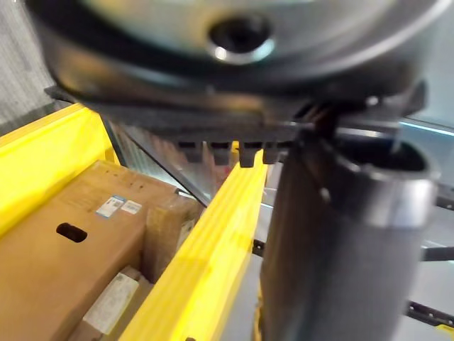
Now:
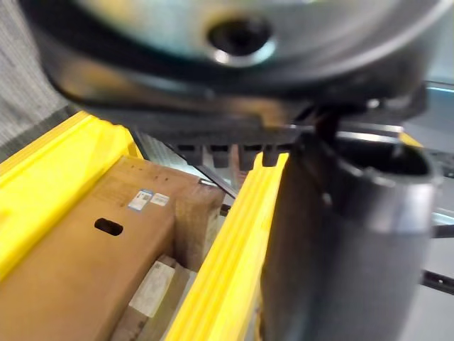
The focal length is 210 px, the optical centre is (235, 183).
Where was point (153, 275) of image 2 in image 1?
[114, 288]
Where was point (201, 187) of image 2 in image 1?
[176, 197]
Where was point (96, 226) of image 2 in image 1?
[57, 231]
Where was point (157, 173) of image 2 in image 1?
[133, 180]
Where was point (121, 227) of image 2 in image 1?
[85, 234]
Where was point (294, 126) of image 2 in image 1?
on the gripper
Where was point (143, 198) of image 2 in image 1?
[114, 205]
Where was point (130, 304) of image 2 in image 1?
[85, 318]
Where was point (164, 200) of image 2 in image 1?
[136, 208]
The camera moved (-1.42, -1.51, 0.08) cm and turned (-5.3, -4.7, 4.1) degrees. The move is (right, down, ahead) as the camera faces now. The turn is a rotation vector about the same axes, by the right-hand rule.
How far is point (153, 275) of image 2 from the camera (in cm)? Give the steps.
In image 1: (114, 288)
Lens distortion: small
With the camera's turn undone = (114, 288) rotated by (5.3, 4.7, -4.1) degrees = (147, 268)
Shift in y = 268 − 275 = -7 px, too small to triangulate
Depth ≈ 44.4 cm
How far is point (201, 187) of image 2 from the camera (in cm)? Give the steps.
In image 1: (176, 197)
Lens distortion: small
With the camera's turn undone = (176, 197) rotated by (5.3, 4.7, -4.1) degrees = (195, 181)
Shift in x = 195 − 201 = -6 px, too small to triangulate
Depth ≈ 53.2 cm
